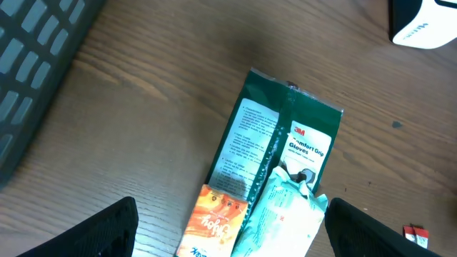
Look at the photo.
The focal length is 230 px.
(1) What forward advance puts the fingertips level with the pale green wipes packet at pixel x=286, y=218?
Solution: Something like 109 mm.
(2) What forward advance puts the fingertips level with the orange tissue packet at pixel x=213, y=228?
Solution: Something like 93 mm.
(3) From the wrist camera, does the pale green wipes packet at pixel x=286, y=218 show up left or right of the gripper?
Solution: The pale green wipes packet at pixel x=286, y=218? right.
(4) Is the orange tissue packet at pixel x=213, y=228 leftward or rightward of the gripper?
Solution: Going by the photo, left.
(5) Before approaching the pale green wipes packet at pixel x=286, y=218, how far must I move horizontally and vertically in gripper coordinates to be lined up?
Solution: Move the gripper 61 mm right and 123 mm down.
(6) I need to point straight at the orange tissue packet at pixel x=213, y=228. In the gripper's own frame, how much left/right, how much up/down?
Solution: Aligning the claw with the orange tissue packet at pixel x=213, y=228 in the end effector's frame takes 16 mm left and 119 mm down.
